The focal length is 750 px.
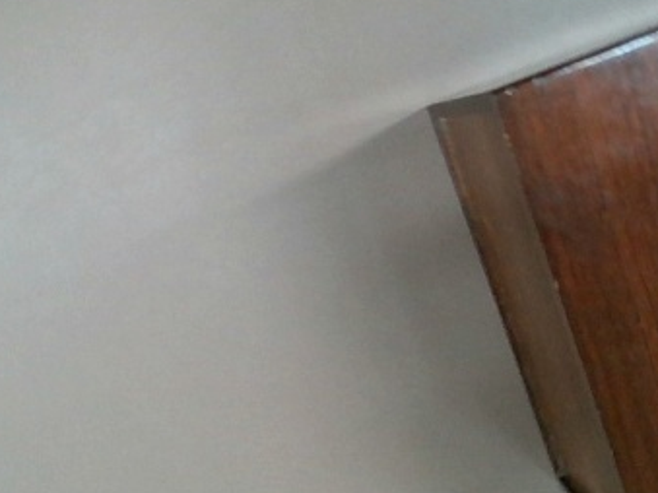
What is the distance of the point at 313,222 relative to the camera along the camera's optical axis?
25.09 inches

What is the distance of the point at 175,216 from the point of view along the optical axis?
63.3 centimetres

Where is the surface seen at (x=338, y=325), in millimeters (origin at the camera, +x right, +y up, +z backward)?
(7, -68, -651)

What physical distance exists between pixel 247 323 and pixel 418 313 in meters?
0.146

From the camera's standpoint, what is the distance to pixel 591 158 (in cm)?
42.3

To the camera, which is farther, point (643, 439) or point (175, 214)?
point (175, 214)

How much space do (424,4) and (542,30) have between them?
0.318 feet

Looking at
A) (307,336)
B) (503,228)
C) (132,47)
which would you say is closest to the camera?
(503,228)

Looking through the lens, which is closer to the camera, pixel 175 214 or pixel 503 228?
pixel 503 228

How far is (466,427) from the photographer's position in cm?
66.7

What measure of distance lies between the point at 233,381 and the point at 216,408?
3.0 cm

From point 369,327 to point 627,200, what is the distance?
0.275 meters

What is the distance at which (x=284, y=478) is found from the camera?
2.194 feet

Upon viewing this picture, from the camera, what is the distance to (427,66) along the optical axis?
2.043ft

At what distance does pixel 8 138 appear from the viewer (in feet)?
2.027

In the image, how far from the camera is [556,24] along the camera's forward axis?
62.2cm

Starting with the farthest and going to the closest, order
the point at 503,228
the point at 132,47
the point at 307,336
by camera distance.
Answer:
the point at 307,336
the point at 132,47
the point at 503,228

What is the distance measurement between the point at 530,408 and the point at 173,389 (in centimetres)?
31.2

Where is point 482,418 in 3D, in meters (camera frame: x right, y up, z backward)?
(0.132, -0.150, -0.667)

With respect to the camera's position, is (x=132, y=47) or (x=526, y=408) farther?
(x=526, y=408)

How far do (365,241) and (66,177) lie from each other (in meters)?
0.260

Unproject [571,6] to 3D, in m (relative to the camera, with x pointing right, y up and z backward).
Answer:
(0.191, 0.191, -0.620)

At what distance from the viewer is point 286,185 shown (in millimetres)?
632
